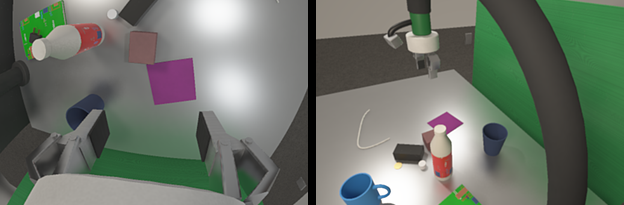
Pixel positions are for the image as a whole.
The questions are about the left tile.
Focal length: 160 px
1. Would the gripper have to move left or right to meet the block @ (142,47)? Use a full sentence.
The block @ (142,47) lies to the gripper's left.
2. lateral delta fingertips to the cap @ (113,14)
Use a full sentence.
Measured sideways from the fingers, the position of the cap @ (113,14) is 4.1 inches to the left.
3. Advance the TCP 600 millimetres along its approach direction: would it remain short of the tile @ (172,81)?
No
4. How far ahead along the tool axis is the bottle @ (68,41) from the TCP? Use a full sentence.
Counting only the direction the gripper points, the bottle @ (68,41) is ahead of the jaw tips by 4.8 inches.
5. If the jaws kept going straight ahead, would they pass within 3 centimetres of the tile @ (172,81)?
No
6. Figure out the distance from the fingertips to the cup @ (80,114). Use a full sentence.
The gap between the jaw tips and the cup @ (80,114) is about 13.6 inches.
